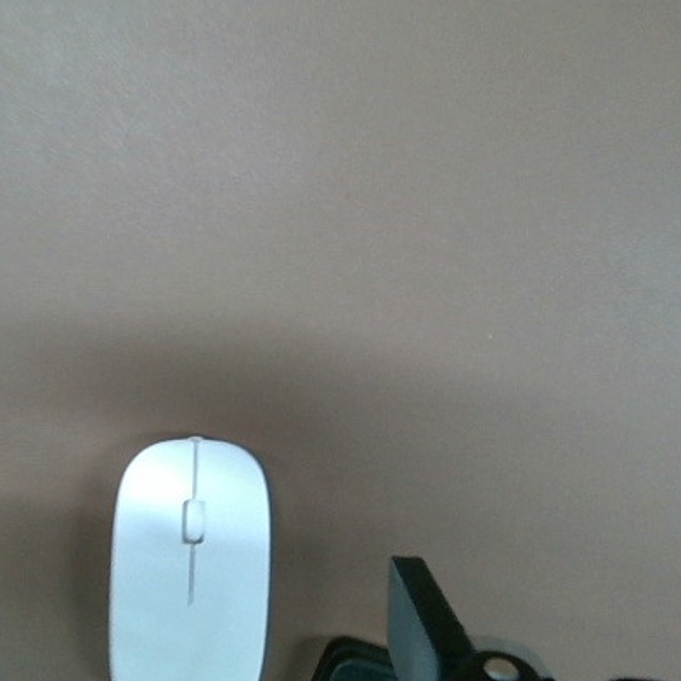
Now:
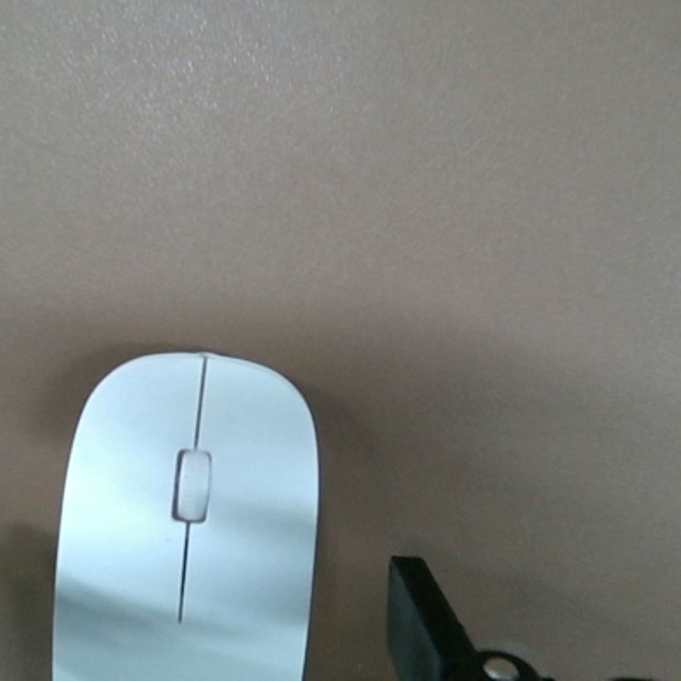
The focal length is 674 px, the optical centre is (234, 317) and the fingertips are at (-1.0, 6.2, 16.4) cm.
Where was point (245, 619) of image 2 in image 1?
[230, 600]
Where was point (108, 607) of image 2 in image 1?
[143, 600]
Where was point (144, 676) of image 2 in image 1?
[168, 641]
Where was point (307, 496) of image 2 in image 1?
[263, 524]
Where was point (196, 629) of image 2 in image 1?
[200, 610]
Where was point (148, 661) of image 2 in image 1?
[170, 632]
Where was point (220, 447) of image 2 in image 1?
[210, 497]
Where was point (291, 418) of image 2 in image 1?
[252, 477]
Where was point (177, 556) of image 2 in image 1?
[186, 564]
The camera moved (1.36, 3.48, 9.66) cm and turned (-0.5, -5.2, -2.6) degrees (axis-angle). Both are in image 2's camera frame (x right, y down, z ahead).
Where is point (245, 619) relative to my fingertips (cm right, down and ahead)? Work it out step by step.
Match in image 1: (230, 600)
Lens distortion: small
With the camera's turn undone = (230, 600) rotated by (0.5, 5.2, 2.6) degrees = (278, 595)
Parallax in x = 278 - 245 = 33 px
Pixels from centre = 278 - 234 = 44 px
Depth = (focal length * move right - pixels from centre * move ahead) / parallax = (674 * 1.36 - 44 * 9.66) / 33 = (916.64 - 425.04) / 33 = 491.6 / 33 = 14.9 cm
Right of the camera = (x - centre x) * depth / focal length = (245 - 234) * 14.9 / 674 = 0.2 cm
Down from the camera = (y - centre y) * depth / focal length = (619 - 317) * 14.9 / 674 = 6.7 cm
From the fingertips = (right, down, depth) - fingertips = (0.2, 6.7, 14.9) - (-1.0, 6.2, 16.4) = (1.2, 0.5, -1.5) cm
Between the fingers? yes
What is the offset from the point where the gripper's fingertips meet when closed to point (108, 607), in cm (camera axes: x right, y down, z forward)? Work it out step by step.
Match in image 1: (143, 600)
Lens distortion: small
With the camera's turn undone = (143, 600) rotated by (0.5, 5.2, 2.6) degrees = (192, 588)
Parallax in x = 192 - 108 = 84 px
Pixels from centre = 192 - 234 = -42 px
Depth = (focal length * move right - pixels from centre * move ahead) / parallax = (674 * 1.36 - (-42) * 9.66) / 84 = (916.64 - (-405.72)) / 84 = 1322.36 / 84 = 15.7 cm
Right of the camera = (x - centre x) * depth / focal length = (108 - 234) * 15.7 / 674 = -2.9 cm
Down from the camera = (y - centre y) * depth / focal length = (607 - 317) * 15.7 / 674 = 6.8 cm
From the fingertips = (right, down, depth) - fingertips = (-2.9, 6.8, 15.7) - (-1.0, 6.2, 16.4) = (-1.9, 0.6, -0.7) cm
Between the fingers? yes
